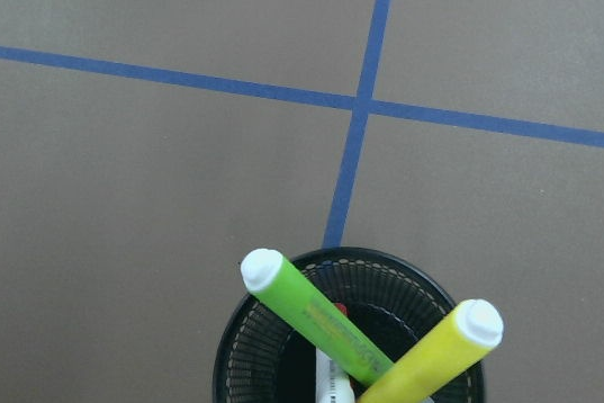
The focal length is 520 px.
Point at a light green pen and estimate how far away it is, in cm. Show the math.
Location: (270, 275)
Endpoints: (299, 331), (329, 301)
Size in the image = √((329 − 299)² + (331 − 301)²) = 42 px
Actual size ≈ 1.4 cm
Distance from the camera = focal length × actual size / size in the image = 520 × 1.4 / 42 = 17.3 cm
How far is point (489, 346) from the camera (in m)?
0.148
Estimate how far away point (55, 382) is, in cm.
27.9
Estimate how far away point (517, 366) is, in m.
0.262
